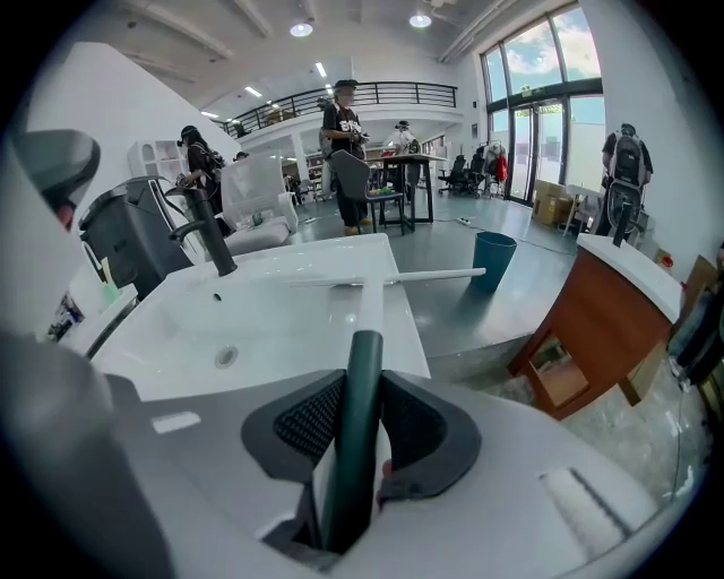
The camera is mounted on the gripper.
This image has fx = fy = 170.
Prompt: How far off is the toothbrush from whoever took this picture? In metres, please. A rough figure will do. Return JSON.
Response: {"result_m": null}

Prompt: What depth does the camera see the spot at [311, 261] at? In metres, please. A rough figure will do. Return JSON.
Response: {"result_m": 0.27}

